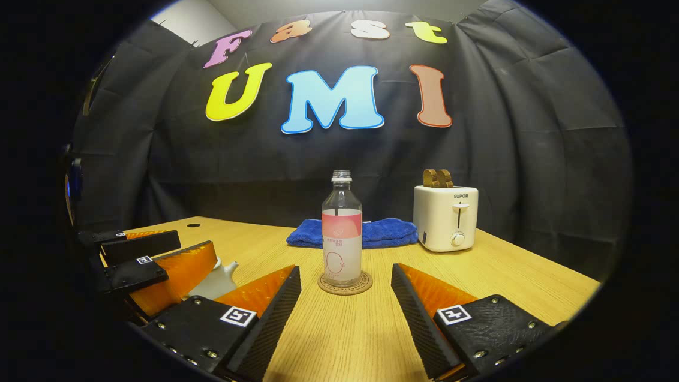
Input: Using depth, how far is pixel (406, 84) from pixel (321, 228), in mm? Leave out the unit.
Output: 560
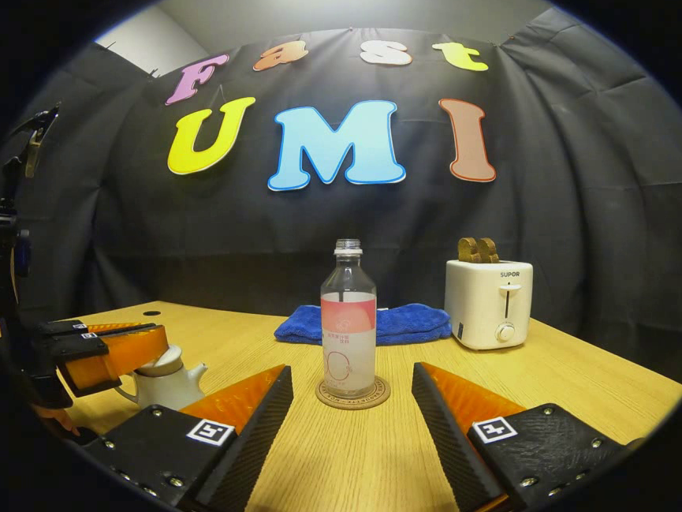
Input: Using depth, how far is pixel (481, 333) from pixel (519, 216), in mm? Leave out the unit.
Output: 367
